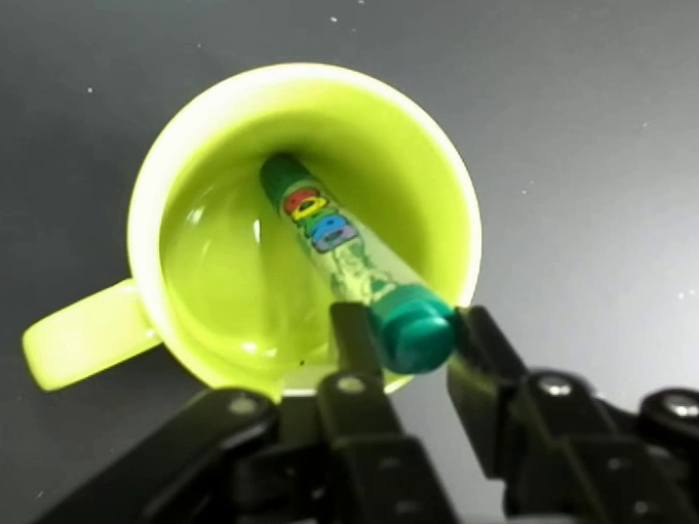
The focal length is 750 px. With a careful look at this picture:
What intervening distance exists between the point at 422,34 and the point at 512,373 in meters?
0.192

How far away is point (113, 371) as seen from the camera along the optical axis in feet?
0.847

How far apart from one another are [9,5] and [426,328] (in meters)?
0.201

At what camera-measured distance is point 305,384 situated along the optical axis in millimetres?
143

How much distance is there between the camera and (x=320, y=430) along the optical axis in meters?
0.120

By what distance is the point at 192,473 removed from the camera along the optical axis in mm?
101

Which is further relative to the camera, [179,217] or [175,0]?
[175,0]

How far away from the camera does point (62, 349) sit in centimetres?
17.9

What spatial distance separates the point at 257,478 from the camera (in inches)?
4.55

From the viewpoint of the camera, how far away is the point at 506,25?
12.04 inches

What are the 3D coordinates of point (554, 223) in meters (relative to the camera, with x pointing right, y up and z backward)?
(0.079, 0.015, -0.302)

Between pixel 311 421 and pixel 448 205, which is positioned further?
pixel 448 205

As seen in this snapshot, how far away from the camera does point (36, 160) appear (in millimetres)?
259

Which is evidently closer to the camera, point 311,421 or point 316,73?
point 311,421

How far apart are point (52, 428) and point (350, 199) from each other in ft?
0.424

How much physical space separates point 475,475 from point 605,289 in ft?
0.290

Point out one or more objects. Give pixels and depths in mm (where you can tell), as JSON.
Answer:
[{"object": "marker", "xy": [352, 250], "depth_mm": 193}, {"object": "yellow-green mug", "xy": [196, 318]}]

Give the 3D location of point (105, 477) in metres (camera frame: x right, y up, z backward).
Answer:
(-0.033, -0.029, -0.099)
